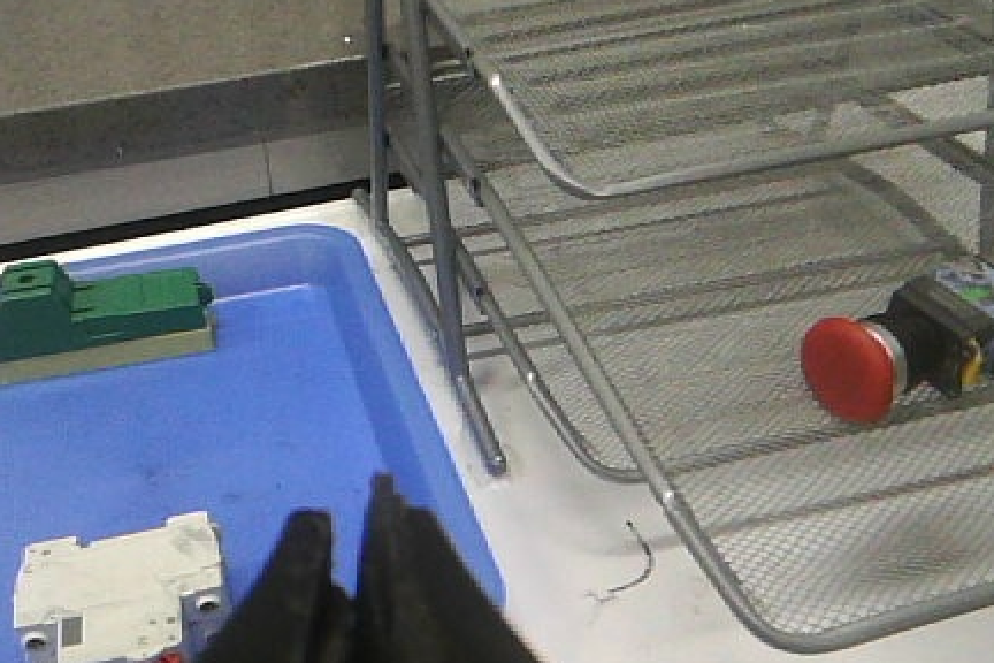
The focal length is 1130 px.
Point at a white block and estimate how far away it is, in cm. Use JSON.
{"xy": [116, 613], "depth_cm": 41.3}
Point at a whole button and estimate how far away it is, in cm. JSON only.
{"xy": [905, 346], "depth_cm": 38.3}
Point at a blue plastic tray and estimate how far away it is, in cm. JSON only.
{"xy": [320, 387], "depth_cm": 57.2}
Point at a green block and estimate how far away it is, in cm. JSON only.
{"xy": [90, 316], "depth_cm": 58.6}
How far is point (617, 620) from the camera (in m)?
0.439
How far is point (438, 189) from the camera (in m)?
0.516
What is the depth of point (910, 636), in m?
0.420
